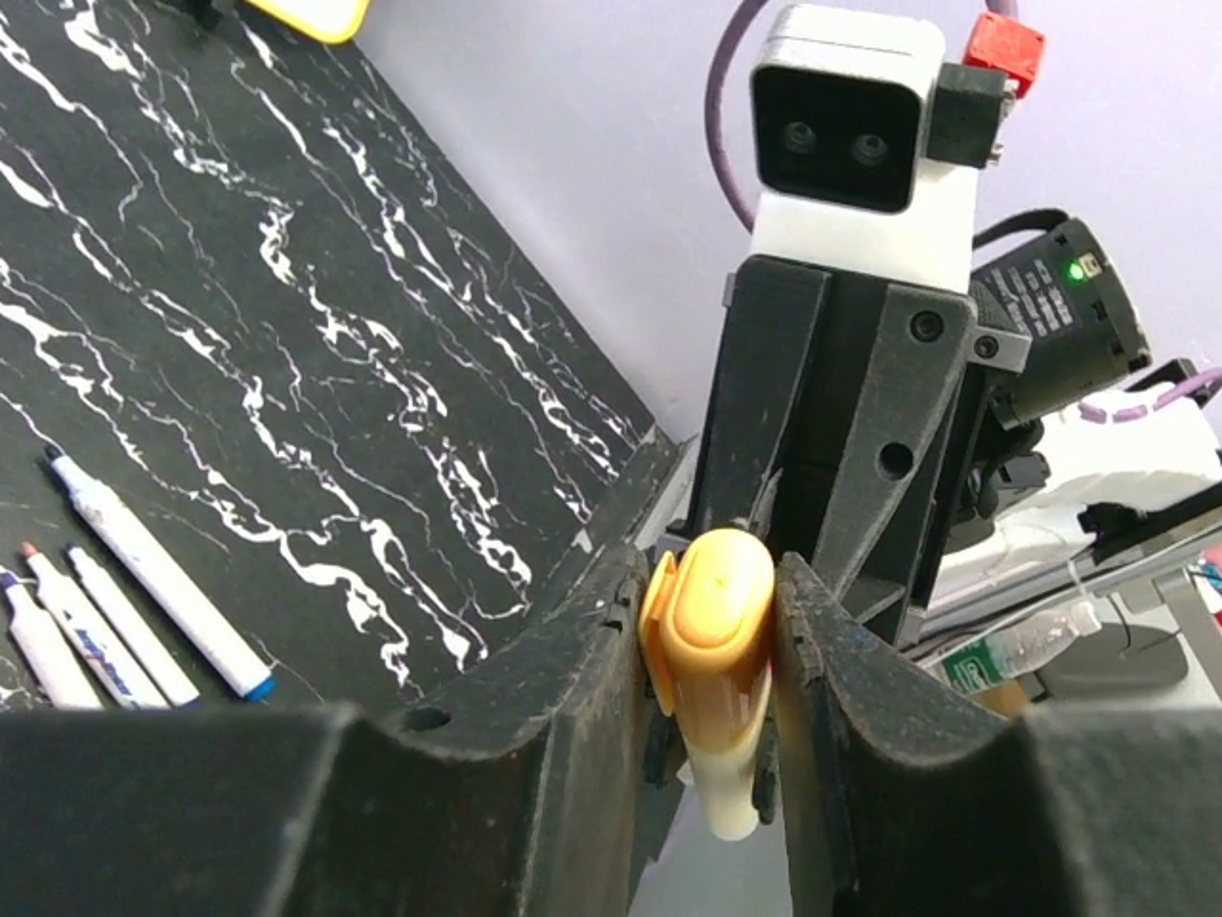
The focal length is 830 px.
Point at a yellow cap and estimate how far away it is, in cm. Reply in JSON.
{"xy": [707, 602], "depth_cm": 11.7}
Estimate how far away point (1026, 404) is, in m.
0.286
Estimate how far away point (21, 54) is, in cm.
42.8
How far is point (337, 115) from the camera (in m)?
0.610
